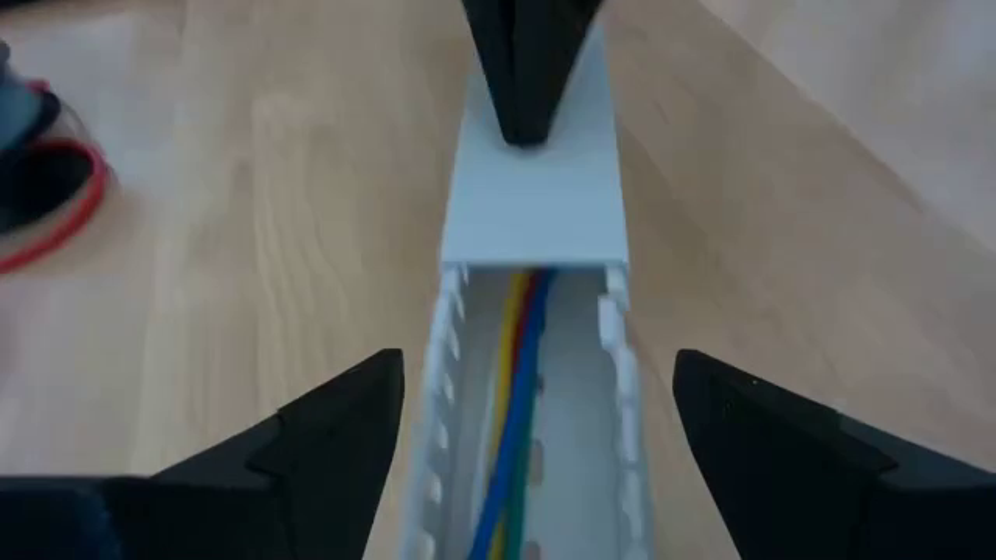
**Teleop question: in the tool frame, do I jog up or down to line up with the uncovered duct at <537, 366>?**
down

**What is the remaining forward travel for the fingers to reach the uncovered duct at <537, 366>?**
5.1 centimeters

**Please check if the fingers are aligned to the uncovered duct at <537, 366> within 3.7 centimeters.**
yep

